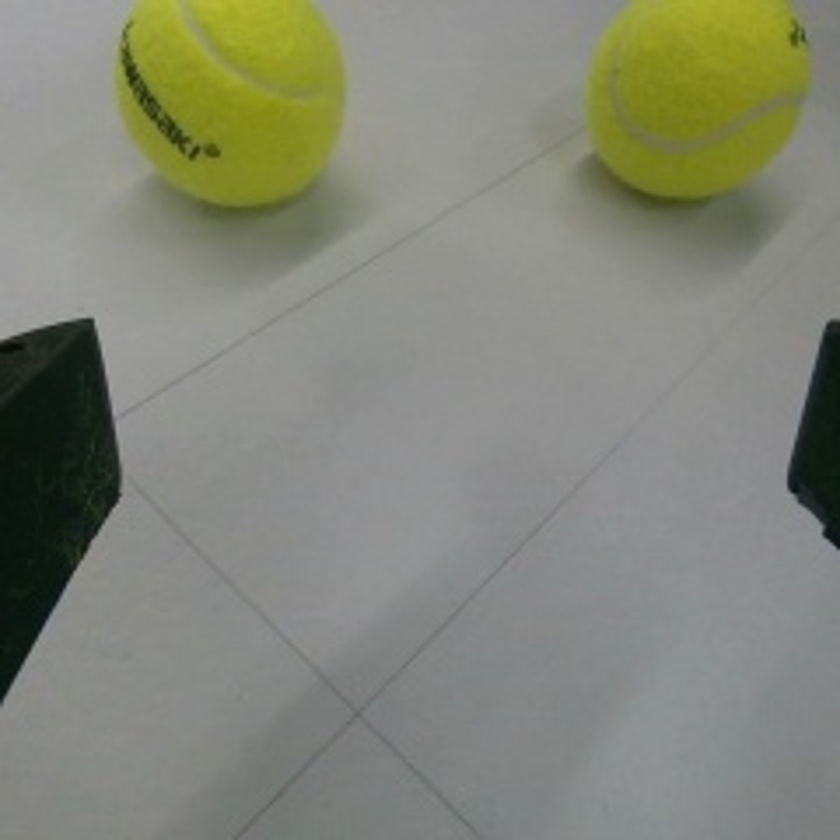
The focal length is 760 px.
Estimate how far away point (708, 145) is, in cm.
21.9
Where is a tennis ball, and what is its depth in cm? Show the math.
Pixel: (229, 61)
Edge pixels: (120, 103), (341, 103)
Span in pixels = 341 - 120 = 221 px
Actual span ~ 6.0 cm
Distance from the camera = focal length * actual span / span in pixels = 760 * 6.0 / 221 = 20.6 cm
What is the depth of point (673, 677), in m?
0.15
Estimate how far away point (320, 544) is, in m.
0.16
